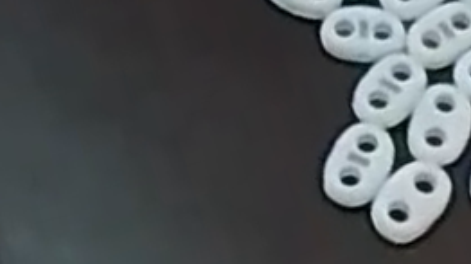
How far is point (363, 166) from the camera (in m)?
0.312
